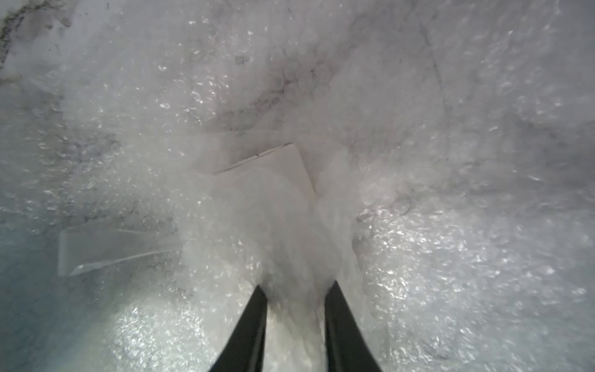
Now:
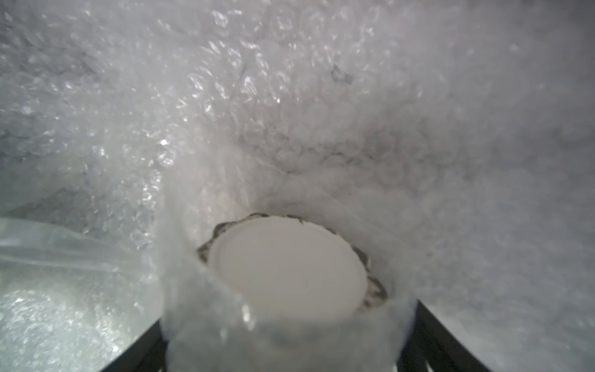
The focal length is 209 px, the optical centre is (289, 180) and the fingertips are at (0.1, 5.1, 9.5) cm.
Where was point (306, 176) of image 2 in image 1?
[252, 126]
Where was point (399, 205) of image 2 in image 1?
[309, 109]
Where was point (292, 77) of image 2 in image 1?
[214, 75]
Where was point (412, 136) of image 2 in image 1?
[290, 66]
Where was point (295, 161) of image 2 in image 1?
[241, 121]
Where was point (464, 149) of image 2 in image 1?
[320, 56]
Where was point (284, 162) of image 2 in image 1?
[236, 126]
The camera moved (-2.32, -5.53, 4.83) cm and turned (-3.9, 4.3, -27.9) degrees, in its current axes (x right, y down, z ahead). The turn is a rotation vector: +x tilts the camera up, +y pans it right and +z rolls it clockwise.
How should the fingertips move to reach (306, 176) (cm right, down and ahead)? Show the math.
Match in image 1: (252, 126)
Lens distortion: small
Without the rotation = (252, 126) rotated by (3.9, -4.3, 27.9) degrees = (269, 95)
Parallax in y = 95 - 176 = -81 px
Pixels from centre = 95 - 180 = -85 px
Depth = (focal length * move down - pixels from centre * move ahead) / parallax = (209 * (-5.53) - (-85) * 4.83) / (-81) = (-1155.77 - (-410.55)) / (-81) = -745.22 / (-81) = 9.2 cm
Right of the camera = (x - centre x) * depth / focal length = (306 - 289) * 9.2 / 209 = 0.7 cm
Down from the camera = (y - centre y) * depth / focal length = (176 - 180) * 9.2 / 209 = -0.2 cm
Offset = (right, down, depth) - fingertips = (0.7, -0.2, 9.2) - (0.1, 5.1, 9.5) = (0.6, -5.3, -0.3) cm
Between the fingers? no
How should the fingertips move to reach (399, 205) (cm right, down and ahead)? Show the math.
Match in image 1: (309, 109)
Lens distortion: small
Without the rotation = (309, 109) rotated by (3.9, -4.3, 27.9) degrees = (329, 108)
Parallax in y = 108 - 205 = -97 px
Pixels from centre = 108 - 180 = -72 px
Depth = (focal length * move down - pixels from centre * move ahead) / parallax = (209 * (-5.53) - (-72) * 4.83) / (-97) = (-1155.77 - (-347.76)) / (-97) = -808.01 / (-97) = 8.3 cm
Right of the camera = (x - centre x) * depth / focal length = (399 - 289) * 8.3 / 209 = 4.4 cm
Down from the camera = (y - centre y) * depth / focal length = (205 - 180) * 8.3 / 209 = 1.0 cm
Offset = (right, down, depth) - fingertips = (4.4, 1.0, 8.3) - (0.1, 5.1, 9.5) = (4.3, -4.1, -1.2) cm
Between the fingers? no
